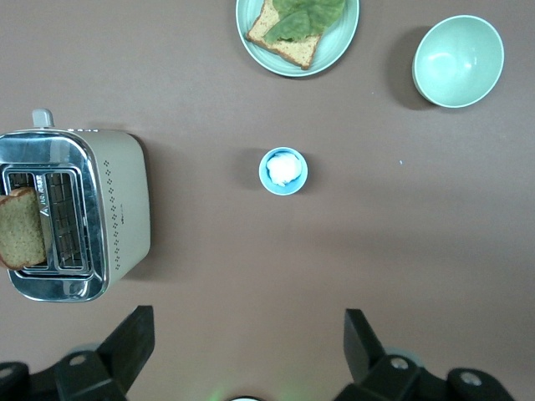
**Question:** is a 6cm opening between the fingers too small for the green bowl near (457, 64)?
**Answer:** Yes

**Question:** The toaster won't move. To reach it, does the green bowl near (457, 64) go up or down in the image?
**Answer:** Down

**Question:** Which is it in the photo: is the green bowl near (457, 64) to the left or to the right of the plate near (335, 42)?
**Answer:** Right

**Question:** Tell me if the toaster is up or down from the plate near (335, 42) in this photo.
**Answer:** Down

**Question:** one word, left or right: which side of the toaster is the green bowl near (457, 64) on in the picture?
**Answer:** Right

